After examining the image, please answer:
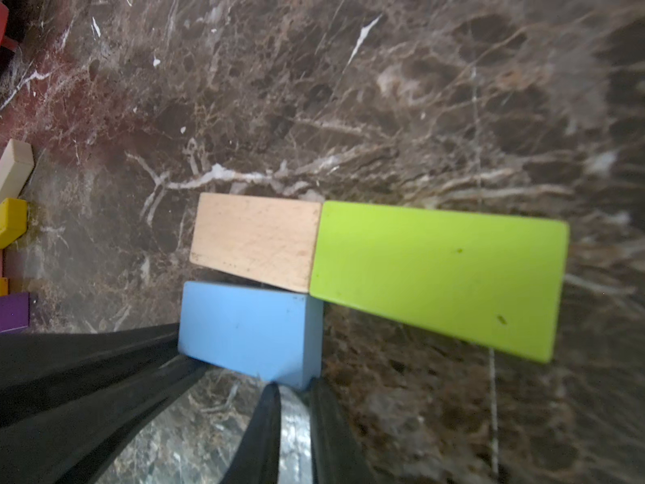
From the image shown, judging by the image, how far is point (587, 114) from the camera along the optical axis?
0.255 ft

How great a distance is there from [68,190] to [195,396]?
192 millimetres

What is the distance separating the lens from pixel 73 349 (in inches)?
3.41

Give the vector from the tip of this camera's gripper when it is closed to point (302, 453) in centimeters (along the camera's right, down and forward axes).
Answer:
(0.1, 2.3, 0.5)

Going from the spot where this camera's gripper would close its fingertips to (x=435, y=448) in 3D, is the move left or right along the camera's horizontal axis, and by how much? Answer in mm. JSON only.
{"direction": "right", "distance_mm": 42}

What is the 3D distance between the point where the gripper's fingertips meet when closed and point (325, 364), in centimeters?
1.4

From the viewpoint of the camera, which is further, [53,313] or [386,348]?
[53,313]

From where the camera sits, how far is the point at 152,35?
165 mm

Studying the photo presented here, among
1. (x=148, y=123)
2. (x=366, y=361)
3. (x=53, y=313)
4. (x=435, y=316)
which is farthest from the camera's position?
(x=53, y=313)

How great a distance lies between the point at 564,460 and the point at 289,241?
0.089 metres

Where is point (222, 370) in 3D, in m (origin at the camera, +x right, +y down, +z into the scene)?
(-0.046, 0.054, 0.118)

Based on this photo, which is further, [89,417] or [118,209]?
[118,209]

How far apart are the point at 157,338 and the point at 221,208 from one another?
57 millimetres

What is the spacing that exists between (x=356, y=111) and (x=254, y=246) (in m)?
0.061

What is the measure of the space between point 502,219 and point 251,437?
3.11 inches

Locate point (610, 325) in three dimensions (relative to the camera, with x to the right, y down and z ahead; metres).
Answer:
(0.068, 0.019, 0.072)

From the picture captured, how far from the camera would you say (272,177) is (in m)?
0.117

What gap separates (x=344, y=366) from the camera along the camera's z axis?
0.316ft

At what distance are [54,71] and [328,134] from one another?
0.303m

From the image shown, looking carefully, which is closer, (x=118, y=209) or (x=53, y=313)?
(x=118, y=209)

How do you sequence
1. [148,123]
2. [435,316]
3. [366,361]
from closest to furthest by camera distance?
[435,316] → [366,361] → [148,123]

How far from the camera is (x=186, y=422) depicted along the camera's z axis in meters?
0.124

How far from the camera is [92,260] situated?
17.2 centimetres

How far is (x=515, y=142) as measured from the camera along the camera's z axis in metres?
0.083

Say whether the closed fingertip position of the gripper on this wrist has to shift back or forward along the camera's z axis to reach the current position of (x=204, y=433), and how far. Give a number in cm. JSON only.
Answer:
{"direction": "forward", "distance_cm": 2.4}

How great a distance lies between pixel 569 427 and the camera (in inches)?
2.88

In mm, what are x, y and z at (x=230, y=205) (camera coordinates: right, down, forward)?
(-37, -14, 106)
